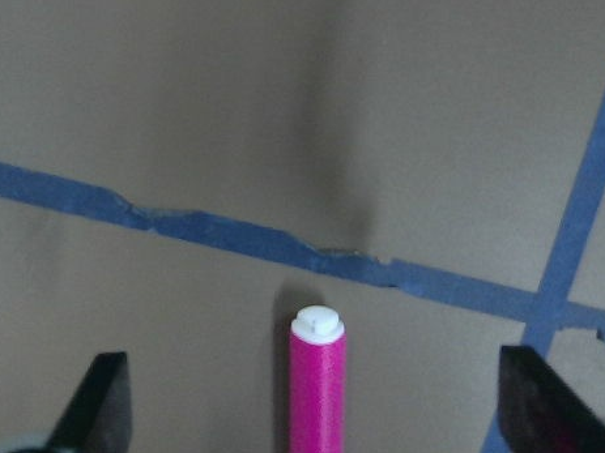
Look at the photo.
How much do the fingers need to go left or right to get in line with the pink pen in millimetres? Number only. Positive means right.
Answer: 2
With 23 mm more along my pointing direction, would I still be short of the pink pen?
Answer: no
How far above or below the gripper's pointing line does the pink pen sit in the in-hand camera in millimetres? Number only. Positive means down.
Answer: -3
